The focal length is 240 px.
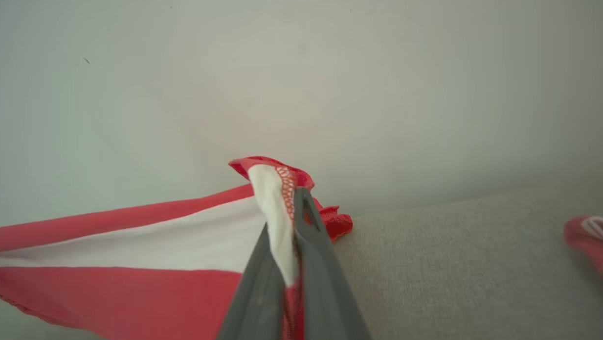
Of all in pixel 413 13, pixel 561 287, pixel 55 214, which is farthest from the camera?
pixel 55 214

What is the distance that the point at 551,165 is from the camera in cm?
29.6

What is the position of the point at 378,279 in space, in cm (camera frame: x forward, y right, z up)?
(17.1, 5.7, -8.0)

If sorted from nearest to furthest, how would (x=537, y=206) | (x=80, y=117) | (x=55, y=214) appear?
1. (x=537, y=206)
2. (x=80, y=117)
3. (x=55, y=214)

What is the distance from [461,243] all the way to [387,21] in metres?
0.23

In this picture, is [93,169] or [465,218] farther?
[93,169]

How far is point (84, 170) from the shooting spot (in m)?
0.46

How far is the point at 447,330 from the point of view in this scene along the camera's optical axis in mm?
126

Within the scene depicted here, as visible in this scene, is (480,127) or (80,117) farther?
(80,117)

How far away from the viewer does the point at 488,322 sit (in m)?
0.12

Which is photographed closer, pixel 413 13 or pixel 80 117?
pixel 413 13

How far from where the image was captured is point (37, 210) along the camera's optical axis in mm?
567

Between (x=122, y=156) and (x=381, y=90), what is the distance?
0.43 metres

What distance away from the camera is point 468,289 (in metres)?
0.14

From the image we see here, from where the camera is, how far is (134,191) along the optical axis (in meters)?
0.46

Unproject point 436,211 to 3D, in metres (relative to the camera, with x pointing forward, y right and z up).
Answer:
(0.208, 0.119, -0.037)

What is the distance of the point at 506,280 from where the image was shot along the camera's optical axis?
0.14m

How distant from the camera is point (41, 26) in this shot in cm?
32.3

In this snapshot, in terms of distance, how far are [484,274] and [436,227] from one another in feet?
0.17

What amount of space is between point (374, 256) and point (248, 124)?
0.24 metres

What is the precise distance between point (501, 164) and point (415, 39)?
0.644 ft

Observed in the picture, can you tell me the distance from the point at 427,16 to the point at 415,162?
167mm

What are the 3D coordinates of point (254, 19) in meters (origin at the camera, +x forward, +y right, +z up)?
(0.277, -0.053, 0.168)
